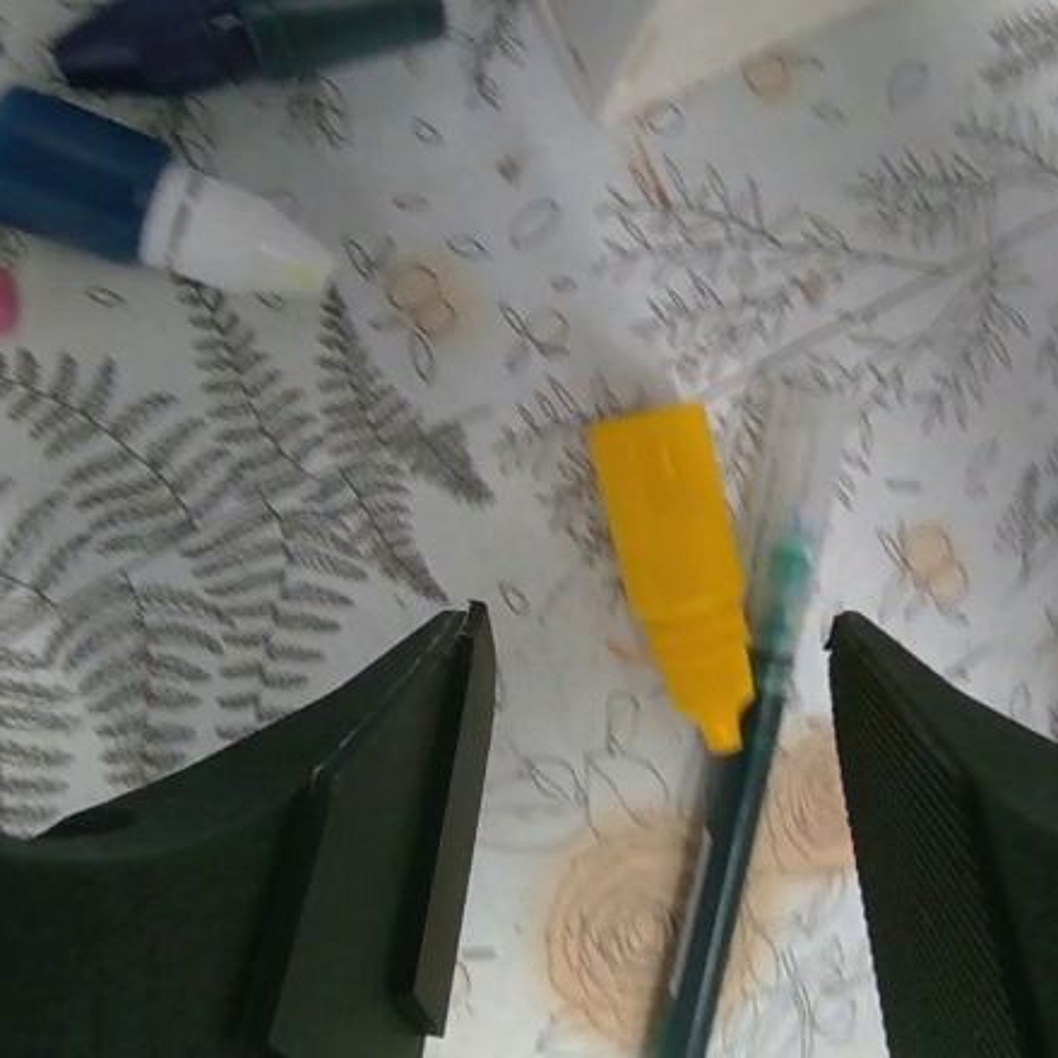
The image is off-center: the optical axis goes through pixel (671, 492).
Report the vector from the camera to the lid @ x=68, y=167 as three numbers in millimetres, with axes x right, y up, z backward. -88, 47, -149
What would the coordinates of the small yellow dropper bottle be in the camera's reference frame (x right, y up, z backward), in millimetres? -3, 7, -180
